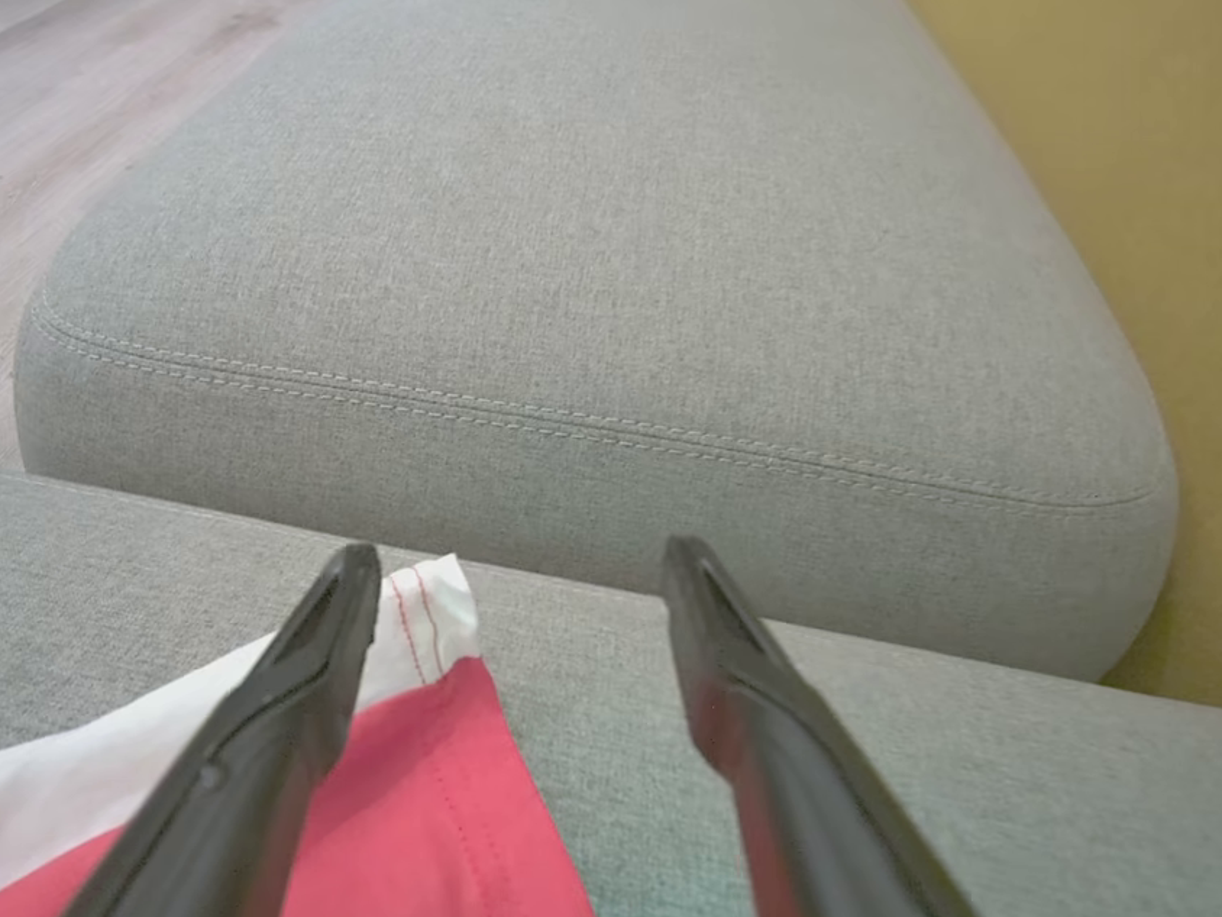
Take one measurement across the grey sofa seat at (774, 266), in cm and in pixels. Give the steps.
True size ≈ 49.5 cm
Opposite edges: (162, 147), (1119, 333)
Size in pixels = √((1119 − 162)² + (333 − 147)²) = 975 px
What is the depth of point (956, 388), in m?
0.294
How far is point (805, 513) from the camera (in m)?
0.288
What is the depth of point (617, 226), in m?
0.334
